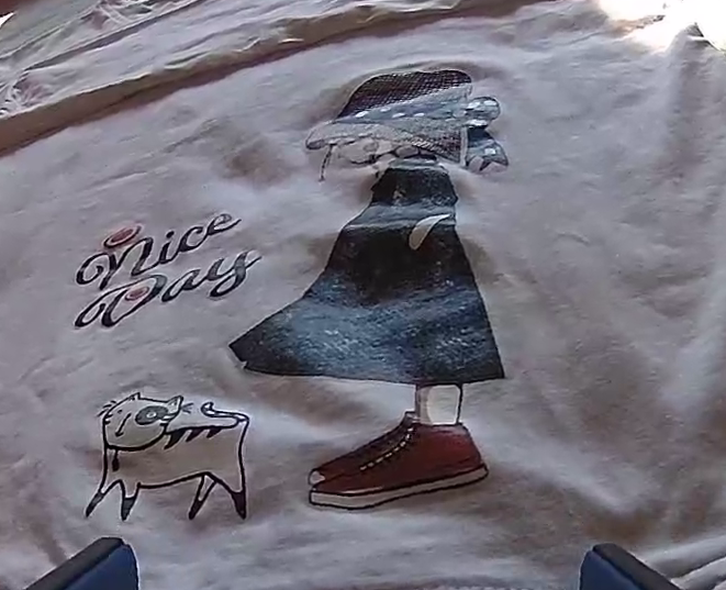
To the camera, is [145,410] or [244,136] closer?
[145,410]

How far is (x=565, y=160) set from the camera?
0.787 feet

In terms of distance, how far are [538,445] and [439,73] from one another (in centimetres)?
17.4

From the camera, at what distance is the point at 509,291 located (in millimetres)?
206

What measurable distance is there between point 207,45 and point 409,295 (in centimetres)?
22.6

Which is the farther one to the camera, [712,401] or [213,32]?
[213,32]

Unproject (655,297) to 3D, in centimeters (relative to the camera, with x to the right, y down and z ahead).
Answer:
(7.1, 0.0, 19.1)

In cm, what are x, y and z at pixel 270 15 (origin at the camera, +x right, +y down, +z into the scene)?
(-4.7, -14.3, 40.3)

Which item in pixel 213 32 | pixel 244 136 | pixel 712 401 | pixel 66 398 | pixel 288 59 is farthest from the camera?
pixel 213 32

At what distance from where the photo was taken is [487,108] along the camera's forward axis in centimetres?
27.1

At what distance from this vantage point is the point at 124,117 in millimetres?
368

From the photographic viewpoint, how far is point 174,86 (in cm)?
37.3

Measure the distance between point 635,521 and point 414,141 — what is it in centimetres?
15.2

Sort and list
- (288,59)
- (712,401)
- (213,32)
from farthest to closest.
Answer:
(213,32)
(288,59)
(712,401)

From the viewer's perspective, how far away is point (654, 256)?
0.660 feet

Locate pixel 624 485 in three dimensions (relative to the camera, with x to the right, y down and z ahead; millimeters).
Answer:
(53, 38, 158)

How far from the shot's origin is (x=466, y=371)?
0.19 metres

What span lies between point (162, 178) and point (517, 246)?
0.509 ft

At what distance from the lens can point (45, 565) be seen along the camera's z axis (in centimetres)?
18.2

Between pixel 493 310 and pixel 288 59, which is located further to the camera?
pixel 288 59

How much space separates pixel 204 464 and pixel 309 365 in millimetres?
36

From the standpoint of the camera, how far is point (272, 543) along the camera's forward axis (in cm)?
17.1

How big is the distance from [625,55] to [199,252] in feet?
0.54
